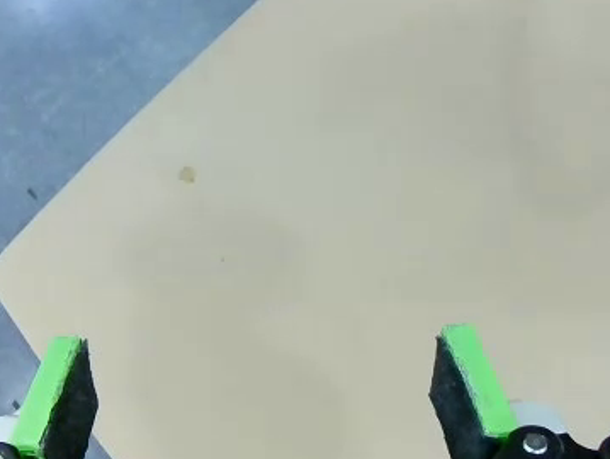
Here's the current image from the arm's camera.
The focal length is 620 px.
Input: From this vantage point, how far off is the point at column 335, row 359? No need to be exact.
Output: 23 inches
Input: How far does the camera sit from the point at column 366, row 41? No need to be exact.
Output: 26 inches
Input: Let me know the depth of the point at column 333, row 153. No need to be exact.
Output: 25 inches
